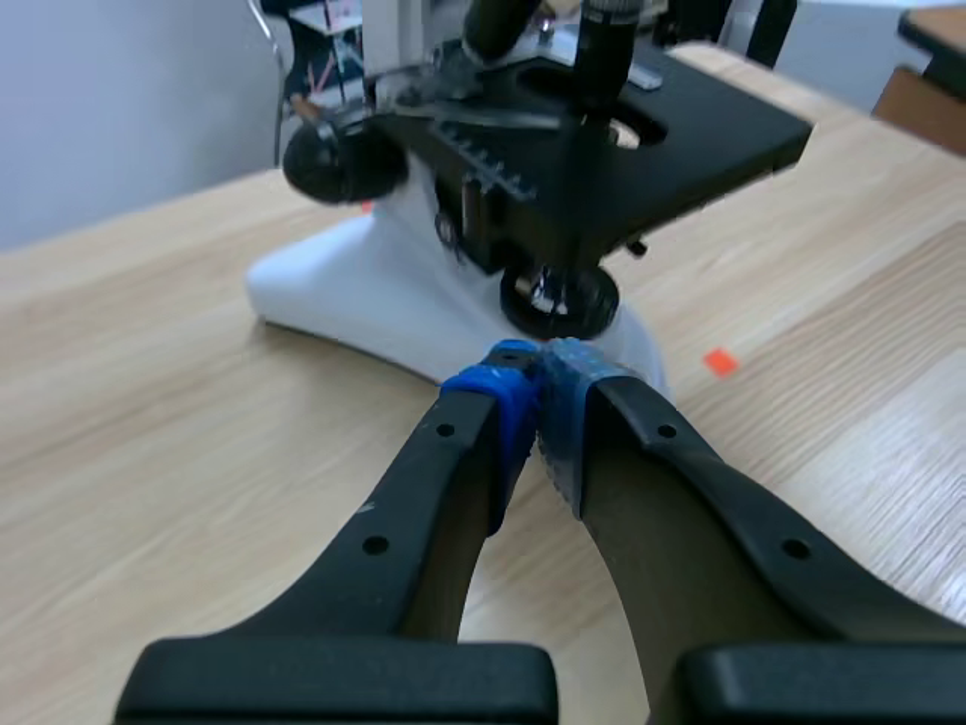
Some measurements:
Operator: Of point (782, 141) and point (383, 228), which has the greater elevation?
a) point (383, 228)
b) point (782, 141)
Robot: b
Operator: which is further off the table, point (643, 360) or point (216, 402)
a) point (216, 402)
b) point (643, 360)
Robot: b
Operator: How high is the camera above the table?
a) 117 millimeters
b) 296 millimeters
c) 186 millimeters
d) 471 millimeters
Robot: b
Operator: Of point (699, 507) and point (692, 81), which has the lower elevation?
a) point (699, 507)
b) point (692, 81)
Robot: b
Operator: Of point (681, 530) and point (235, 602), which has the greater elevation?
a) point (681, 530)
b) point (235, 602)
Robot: a
